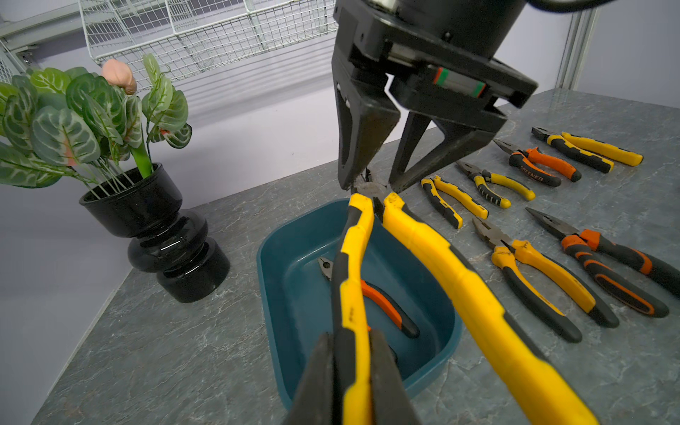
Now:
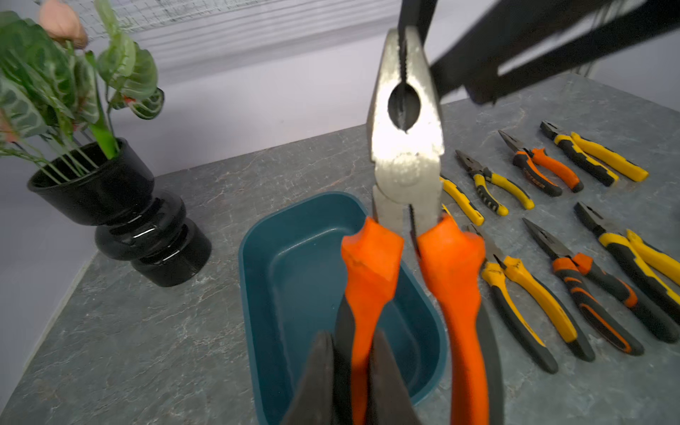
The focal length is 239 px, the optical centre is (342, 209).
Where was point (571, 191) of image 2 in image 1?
[570, 181]
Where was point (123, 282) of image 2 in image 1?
[147, 303]
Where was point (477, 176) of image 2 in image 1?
[477, 178]
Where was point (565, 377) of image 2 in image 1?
[592, 346]
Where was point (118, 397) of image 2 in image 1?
[139, 407]
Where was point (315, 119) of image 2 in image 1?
[321, 149]
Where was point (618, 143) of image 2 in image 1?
[609, 137]
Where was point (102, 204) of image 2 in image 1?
[138, 216]
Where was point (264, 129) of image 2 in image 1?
[276, 161]
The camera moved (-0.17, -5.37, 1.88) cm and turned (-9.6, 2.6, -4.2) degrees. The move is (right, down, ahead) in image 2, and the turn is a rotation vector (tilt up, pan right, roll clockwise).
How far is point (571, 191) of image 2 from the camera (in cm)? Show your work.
In image 1: (570, 181)
Lens distortion: small
Without the rotation = (570, 181) rotated by (9.6, -2.6, 4.2) degrees = (559, 158)
Shift in y = 158 - 191 = -33 px
Pixels from centre = 158 - 209 = -51 px
Depth = (focal length · move down - pixels from centre · move ahead) / shift = (239 · (-5.37) - (-51) · 1.88) / (-33) = (-1283.43 - (-95.88)) / (-33) = -1187.55 / (-33) = 36.0 cm
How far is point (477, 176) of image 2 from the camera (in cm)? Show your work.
In image 1: (477, 178)
Lens distortion: small
Without the rotation = (477, 178) rotated by (9.6, -2.6, 4.2) degrees = (471, 147)
Shift in y = 147 - 176 = -29 px
Pixels from centre = 147 - 209 = -62 px
Depth = (focal length · move down - pixels from centre · move ahead) / shift = (239 · (-5.37) - (-62) · 1.88) / (-29) = (-1283.43 - (-116.56)) / (-29) = -1166.87 / (-29) = 40.2 cm
